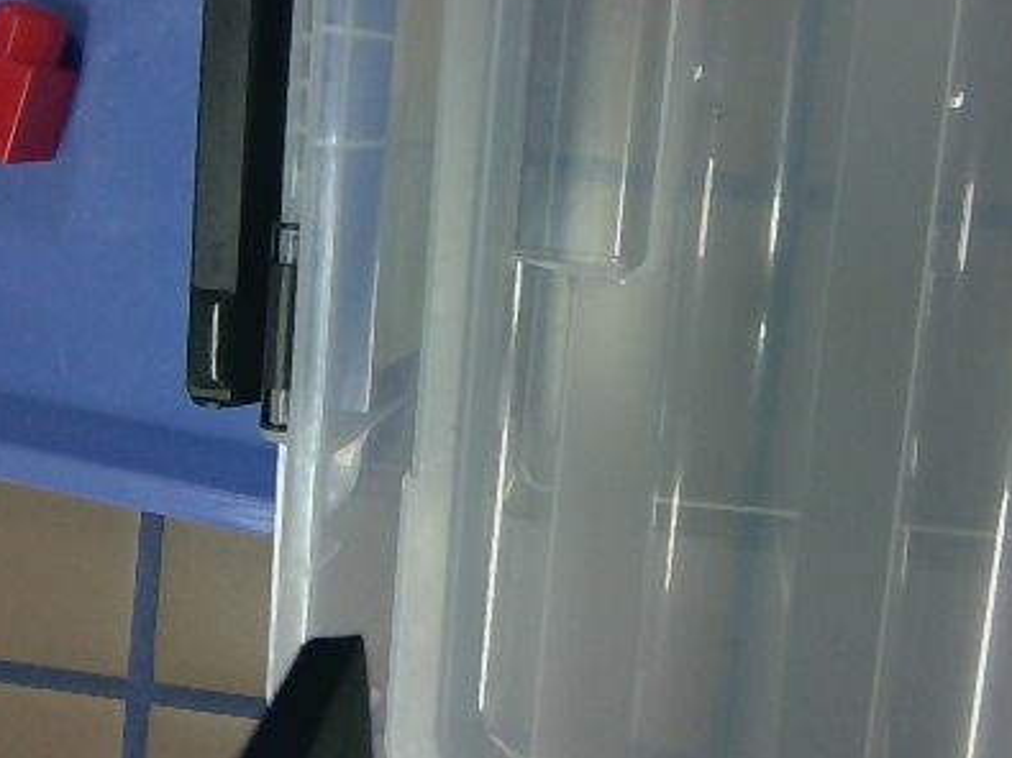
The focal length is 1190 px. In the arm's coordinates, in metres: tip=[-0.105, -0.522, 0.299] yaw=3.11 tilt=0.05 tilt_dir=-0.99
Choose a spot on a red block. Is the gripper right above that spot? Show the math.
Red block: at (6, 96)
Spot straight below the gripper: (695, 323)
Gap right in the image ≈ -0.250 m
Gap up in the image ≈ 0.094 m
Image right, in the arm's axes = (cos(yaw), sin(yaw)) = (cos(3.11), sin(3.11)) = (-1.000, 0.032)
Image up, in the arm's axes = (-sin(yaw), cos(yaw)) = (-0.032, -1.000)
Move = gap right · image right + gap up · image up = -0.250 · (-1.000, 0.032) + 0.094 · (-0.032, -1.000) = (0.247, -0.102) m
New position = tip + move = (-0.105, -0.522) + (0.247, -0.102) = (0.142, -0.624) m
Length of the move = √(0.247² + (-0.102)²) = 0.267 m
Lined up (within 0.02 m)? 0.267 ≥ 0.02, so no
